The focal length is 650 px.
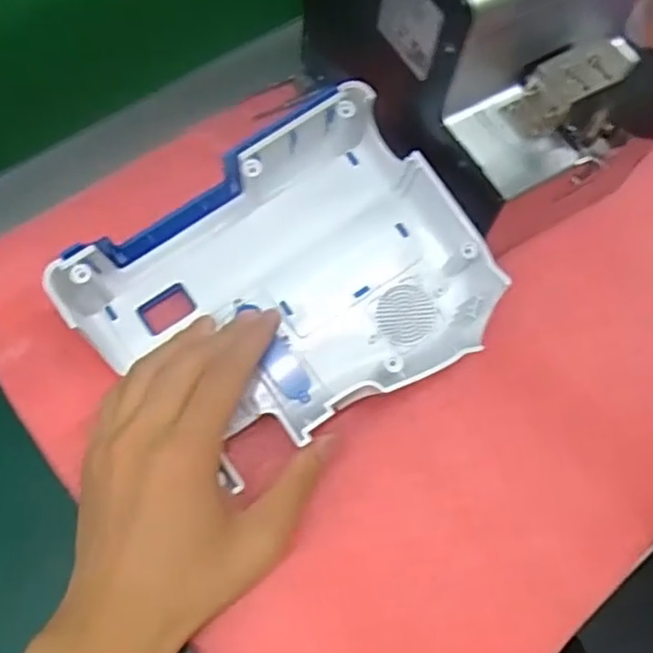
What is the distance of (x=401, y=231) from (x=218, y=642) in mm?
217

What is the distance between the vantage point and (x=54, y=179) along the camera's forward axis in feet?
1.492

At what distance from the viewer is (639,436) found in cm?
34.7

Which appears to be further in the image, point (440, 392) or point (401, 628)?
point (440, 392)

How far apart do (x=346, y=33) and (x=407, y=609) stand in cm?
32.0

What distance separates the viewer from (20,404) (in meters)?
0.323

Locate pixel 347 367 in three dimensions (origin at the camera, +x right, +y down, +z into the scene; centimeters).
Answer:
(1.1, 2.1, 33.5)

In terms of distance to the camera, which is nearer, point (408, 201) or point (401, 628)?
point (401, 628)

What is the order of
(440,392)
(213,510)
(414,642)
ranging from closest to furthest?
(213,510)
(414,642)
(440,392)

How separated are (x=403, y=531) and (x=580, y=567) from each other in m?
0.086

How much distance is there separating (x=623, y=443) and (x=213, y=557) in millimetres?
222

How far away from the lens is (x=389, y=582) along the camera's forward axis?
307 millimetres

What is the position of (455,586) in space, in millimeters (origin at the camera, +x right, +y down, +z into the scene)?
(61, 122, 307)

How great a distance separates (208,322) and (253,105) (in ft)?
0.514

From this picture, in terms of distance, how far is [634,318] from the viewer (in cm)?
36.9

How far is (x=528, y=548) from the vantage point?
31.6 cm

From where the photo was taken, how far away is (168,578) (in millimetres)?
254

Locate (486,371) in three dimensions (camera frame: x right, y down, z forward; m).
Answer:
(0.085, 0.024, 0.346)

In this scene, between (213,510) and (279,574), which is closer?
(213,510)

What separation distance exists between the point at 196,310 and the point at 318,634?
0.167m

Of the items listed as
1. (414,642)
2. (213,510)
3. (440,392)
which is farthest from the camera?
(440,392)

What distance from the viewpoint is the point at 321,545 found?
0.310m

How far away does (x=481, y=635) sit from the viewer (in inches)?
11.75
